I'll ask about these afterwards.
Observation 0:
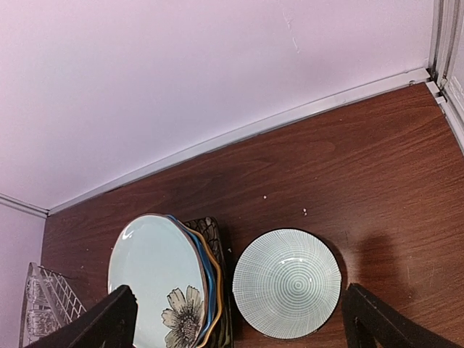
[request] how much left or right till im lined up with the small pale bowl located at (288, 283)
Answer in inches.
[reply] right by 2.1
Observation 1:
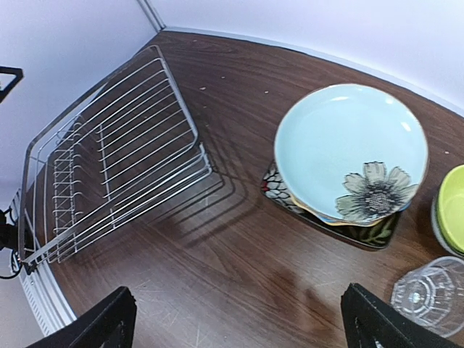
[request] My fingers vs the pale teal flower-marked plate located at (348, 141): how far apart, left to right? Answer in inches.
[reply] right by 5.7
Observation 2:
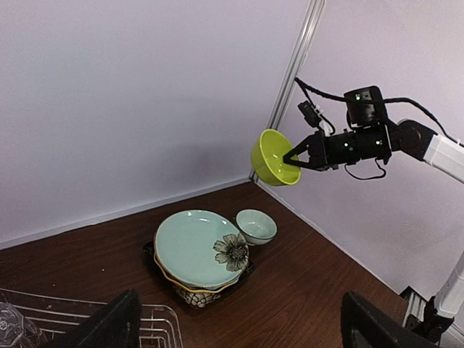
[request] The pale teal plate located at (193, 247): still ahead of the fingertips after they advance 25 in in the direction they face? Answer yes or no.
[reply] No.
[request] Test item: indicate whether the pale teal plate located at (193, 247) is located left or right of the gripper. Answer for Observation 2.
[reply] left
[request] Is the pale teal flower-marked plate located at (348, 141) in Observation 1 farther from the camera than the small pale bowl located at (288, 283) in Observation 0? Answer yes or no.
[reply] Yes.
